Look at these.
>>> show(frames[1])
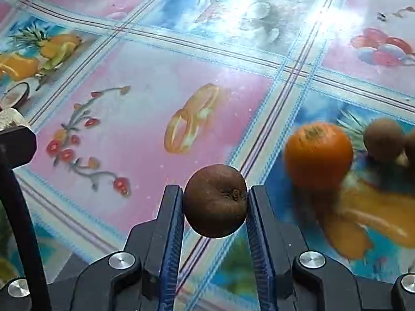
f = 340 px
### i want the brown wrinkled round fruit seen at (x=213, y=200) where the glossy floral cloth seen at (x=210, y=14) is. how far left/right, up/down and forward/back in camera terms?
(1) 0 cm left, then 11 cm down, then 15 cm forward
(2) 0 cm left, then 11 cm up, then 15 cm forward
(2) 0 cm left, then 11 cm up, then 15 cm forward

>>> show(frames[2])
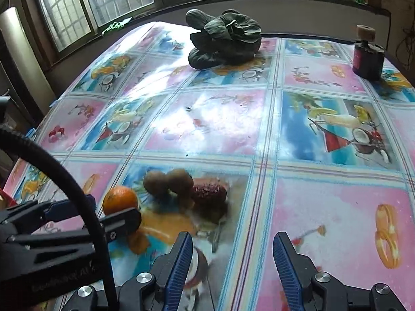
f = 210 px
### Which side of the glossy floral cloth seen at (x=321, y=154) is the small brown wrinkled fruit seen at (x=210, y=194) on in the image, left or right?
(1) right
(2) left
(2) left

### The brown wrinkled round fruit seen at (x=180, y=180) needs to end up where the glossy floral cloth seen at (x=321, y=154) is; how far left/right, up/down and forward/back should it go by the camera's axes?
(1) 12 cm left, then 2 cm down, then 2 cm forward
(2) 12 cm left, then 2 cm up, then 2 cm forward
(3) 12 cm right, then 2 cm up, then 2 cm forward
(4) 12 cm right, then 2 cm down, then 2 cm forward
(3) 12 cm right, then 2 cm up, then 2 cm forward

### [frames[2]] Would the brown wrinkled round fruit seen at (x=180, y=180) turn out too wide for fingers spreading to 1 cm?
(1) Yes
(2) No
(1) Yes

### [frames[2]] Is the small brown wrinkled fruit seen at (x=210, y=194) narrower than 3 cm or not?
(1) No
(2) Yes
(2) Yes

